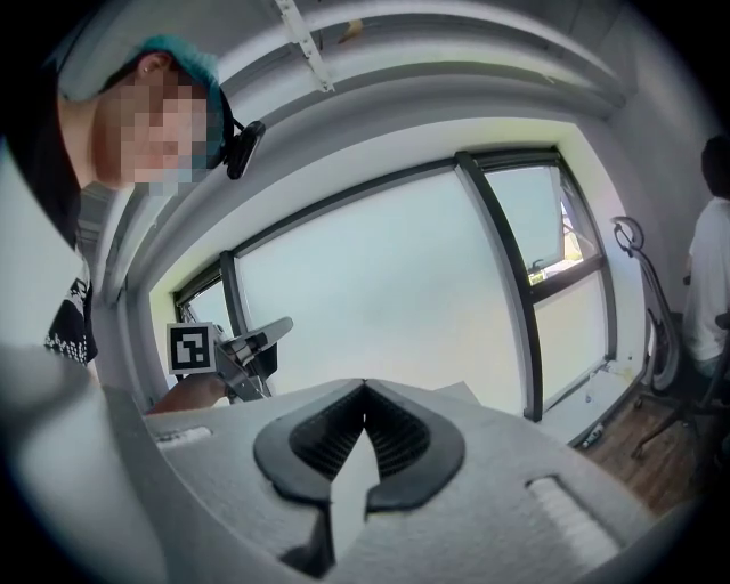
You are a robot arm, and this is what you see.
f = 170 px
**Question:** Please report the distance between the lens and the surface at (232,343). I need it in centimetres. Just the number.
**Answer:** 19.7

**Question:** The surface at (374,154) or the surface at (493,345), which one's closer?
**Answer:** surface at (374,154)

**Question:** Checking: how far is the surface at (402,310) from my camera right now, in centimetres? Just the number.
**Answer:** 91.3

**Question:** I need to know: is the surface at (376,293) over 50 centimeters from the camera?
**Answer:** Yep.

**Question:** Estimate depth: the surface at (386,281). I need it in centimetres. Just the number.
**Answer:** 92.9

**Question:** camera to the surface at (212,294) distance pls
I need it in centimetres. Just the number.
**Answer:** 113.5

